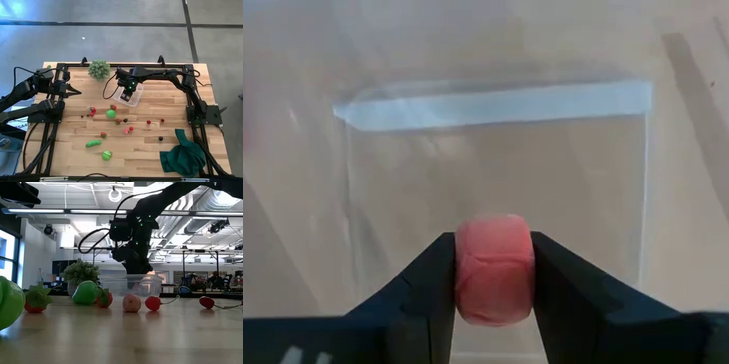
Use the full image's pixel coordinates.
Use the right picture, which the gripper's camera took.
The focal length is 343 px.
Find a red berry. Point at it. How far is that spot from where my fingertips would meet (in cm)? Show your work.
Where the fingertips would meet: at (495, 248), depth ≈ 10.9 cm
Red berry: at (492, 269), depth ≈ 8.6 cm
Ahead = object depth - fingertip depth = 8.6 - 10.9 = -2.3 cm
Right of the fingertips ≈ -0.3 cm
Down from the fingertips ≈ 0.1 cm
Distance = √(ahead² + right² + down²) = √((-2.3)² + (-0.3)² + 0.1²) = 2.3 cm
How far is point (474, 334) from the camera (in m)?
0.15
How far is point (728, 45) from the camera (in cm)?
11.8
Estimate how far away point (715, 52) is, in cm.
11.9
